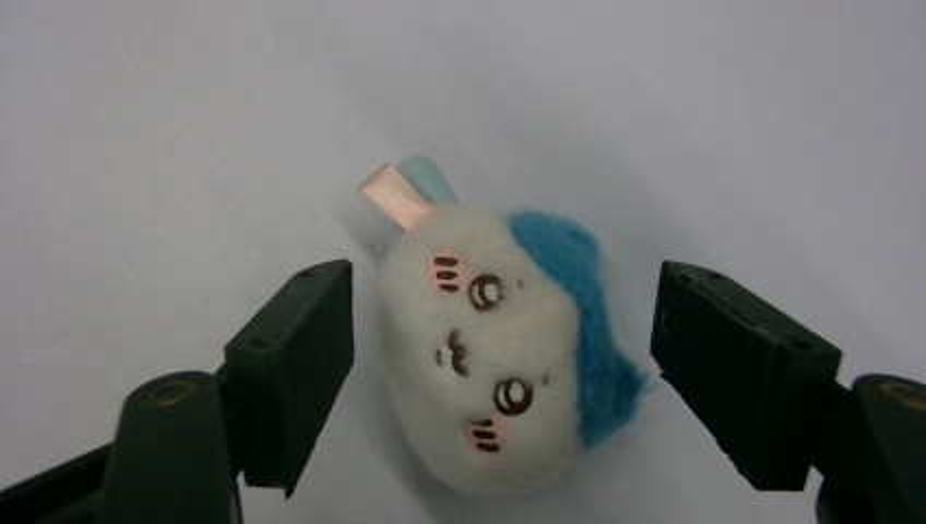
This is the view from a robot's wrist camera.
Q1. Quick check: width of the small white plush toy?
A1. roughly 5.0 centimetres

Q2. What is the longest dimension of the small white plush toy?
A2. roughly 8.0 centimetres

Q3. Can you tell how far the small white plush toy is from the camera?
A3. roughly 9.1 centimetres

